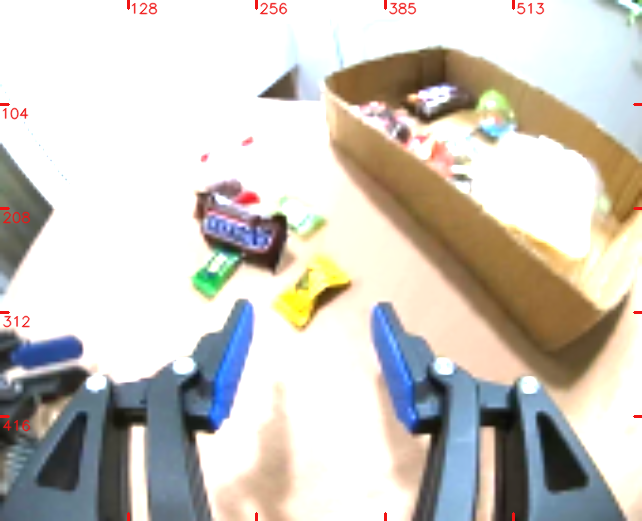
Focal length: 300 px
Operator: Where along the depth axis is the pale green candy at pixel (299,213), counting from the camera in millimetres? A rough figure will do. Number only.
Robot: 221
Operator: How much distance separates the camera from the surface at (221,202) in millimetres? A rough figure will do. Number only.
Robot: 207
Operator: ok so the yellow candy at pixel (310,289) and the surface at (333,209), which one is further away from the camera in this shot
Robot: surface at (333,209)
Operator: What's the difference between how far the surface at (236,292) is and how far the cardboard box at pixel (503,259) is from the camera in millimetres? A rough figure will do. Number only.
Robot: 66
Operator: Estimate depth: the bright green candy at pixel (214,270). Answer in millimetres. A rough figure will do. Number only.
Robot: 204
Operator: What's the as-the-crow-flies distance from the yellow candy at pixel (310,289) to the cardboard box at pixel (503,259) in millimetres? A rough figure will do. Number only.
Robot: 110
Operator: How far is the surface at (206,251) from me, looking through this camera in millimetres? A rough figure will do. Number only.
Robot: 219
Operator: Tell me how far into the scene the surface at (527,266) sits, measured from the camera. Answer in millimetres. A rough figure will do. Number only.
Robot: 117
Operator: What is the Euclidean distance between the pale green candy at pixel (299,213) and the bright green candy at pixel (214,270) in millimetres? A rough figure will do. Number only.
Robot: 74
